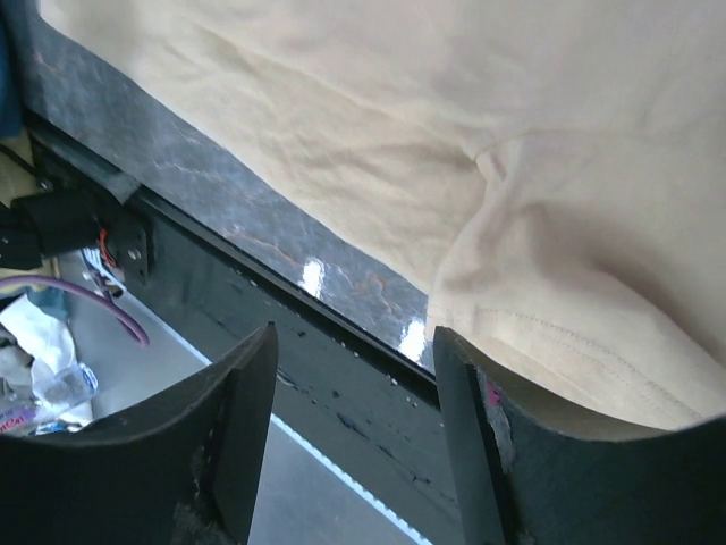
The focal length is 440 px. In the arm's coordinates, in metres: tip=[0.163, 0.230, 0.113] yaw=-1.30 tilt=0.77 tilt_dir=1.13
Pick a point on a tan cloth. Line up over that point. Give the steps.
Tan cloth: at (523, 153)
Spot straight below the gripper: (446, 272)
Error right in the image ≈ 0.022 m
Error up in the image ≈ 0.052 m
Image right, in the arm's axes = (cos(yaw), sin(yaw)) = (cos(-1.30), sin(-1.30)) = (0.267, -0.964)
Image up, in the arm's axes = (-sin(yaw), cos(yaw)) = (0.964, 0.267)
Move = error right * image right + error up * image up = 0.022 * (0.267, -0.964) + 0.052 * (0.964, 0.267) = (0.056, -0.007) m
Goal = tip + move = (0.163, 0.230) + (0.056, -0.007) = (0.219, 0.223) m
Length of the move = sqrt(0.056^2 + (-0.007)^2) = 0.056 m
Lined up before the move (within 0.02 m)? 0.056 >= 0.02, so no
